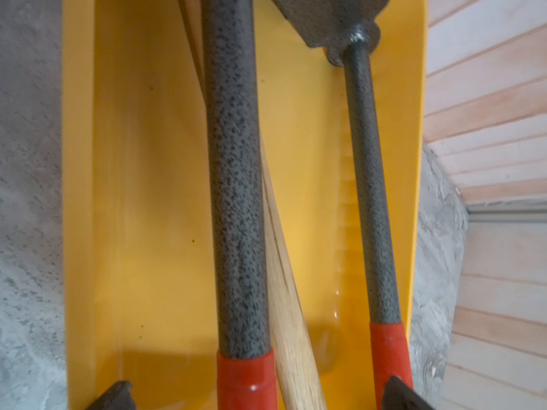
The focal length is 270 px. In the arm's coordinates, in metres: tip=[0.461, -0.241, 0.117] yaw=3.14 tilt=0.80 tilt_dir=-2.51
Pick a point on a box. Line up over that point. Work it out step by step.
Box: at (151, 241)
Where the gripper would land: (240, 378)
Gap right in the picture ≈ -0.007 m
Gap up in the picture ≈ 0.047 m
Picture right, in the arm's axes = (cos(yaw), sin(yaw)) = (cos(3.14), sin(3.14)) = (-1.000, 0.002)
Picture up, in the arm's axes = (-sin(yaw), cos(yaw)) = (-0.002, -1.000)
Move = gap right × picture right + gap up × picture up = -0.007 × (-1.000, 0.002) + 0.047 × (-0.002, -1.000) = (0.007, -0.047) m
New position = tip + move = (0.461, -0.241) + (0.007, -0.047) = (0.468, -0.288) m
Length of the move = √(0.007² + (-0.047)²) = 0.048 m
Lined up already (within 0.02 m)? 0.048 ≥ 0.02, so no
